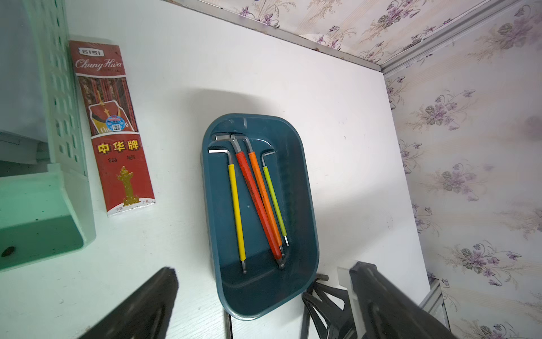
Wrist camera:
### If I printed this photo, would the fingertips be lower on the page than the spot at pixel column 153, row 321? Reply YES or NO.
NO

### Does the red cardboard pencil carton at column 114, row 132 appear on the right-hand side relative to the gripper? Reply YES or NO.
NO

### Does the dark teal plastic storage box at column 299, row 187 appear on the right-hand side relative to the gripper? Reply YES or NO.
YES

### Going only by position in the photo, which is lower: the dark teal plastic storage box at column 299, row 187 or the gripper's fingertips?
the gripper's fingertips

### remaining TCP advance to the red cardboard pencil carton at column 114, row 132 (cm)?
approximately 15.7 cm

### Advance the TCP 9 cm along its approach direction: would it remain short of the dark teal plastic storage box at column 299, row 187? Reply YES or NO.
YES

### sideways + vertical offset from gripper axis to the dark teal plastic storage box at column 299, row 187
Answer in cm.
right 5.5 cm, then down 8.9 cm

